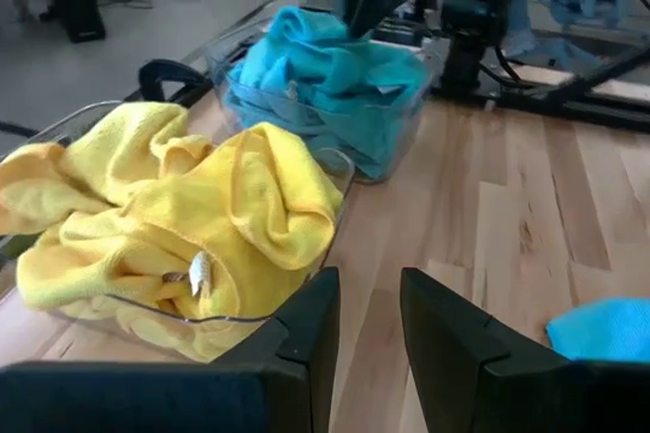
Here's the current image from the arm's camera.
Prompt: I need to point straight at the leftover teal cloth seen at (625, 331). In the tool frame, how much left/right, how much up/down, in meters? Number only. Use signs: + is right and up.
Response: [0.216, -0.131]

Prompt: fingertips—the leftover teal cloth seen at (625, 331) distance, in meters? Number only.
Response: 0.300

